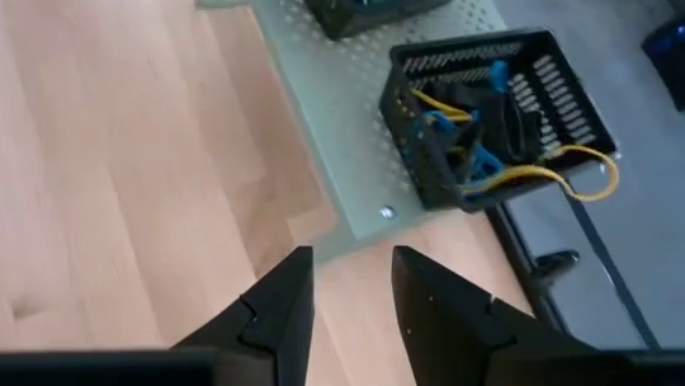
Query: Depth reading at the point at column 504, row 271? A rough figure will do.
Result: 0.49 m
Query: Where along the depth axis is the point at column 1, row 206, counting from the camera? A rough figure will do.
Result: 0.32 m
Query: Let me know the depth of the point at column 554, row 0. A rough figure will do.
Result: 2.23 m
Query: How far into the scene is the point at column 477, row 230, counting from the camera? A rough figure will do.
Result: 0.50 m
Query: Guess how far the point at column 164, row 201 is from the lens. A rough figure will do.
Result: 0.37 m
